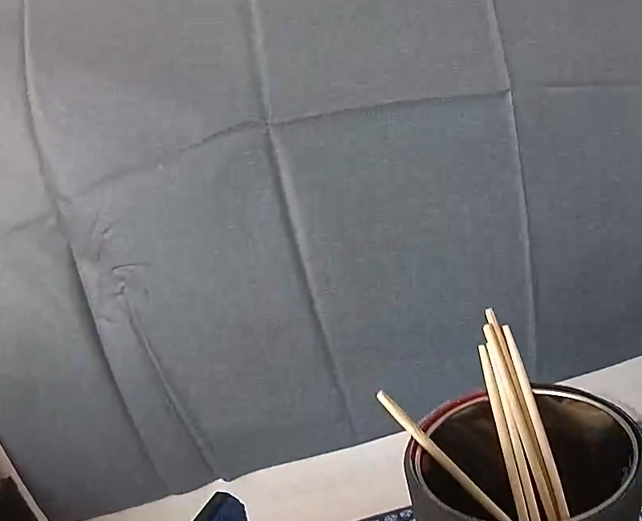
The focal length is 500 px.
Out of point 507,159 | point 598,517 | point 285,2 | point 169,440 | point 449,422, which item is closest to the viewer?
point 598,517

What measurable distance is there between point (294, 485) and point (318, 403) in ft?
0.311

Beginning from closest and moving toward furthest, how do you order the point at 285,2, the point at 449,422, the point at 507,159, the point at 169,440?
1. the point at 449,422
2. the point at 285,2
3. the point at 507,159
4. the point at 169,440

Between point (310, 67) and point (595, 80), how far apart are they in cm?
26.2

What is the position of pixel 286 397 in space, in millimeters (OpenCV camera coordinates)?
(-35, 125, 445)

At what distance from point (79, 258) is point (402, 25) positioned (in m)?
0.331

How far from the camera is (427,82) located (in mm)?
392

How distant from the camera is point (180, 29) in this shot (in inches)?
14.55

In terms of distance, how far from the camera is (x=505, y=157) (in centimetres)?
40.9

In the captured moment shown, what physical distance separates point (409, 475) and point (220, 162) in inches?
11.51

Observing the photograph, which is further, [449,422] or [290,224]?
[290,224]

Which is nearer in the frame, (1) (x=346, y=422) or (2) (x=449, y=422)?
(2) (x=449, y=422)

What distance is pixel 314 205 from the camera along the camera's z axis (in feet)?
1.333

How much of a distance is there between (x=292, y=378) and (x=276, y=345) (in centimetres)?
3.6

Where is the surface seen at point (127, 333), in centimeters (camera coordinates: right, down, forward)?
(-17.7, 5.7, 42.0)

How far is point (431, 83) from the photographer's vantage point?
1.287 feet

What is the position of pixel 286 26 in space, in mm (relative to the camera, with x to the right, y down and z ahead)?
(-38, -193, 376)

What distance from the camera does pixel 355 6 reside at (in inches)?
14.80

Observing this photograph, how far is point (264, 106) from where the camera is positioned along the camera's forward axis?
38.8 centimetres

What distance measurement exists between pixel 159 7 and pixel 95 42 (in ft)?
0.196

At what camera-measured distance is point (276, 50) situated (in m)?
0.379

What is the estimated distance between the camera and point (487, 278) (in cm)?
43.3

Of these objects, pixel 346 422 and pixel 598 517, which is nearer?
pixel 598 517
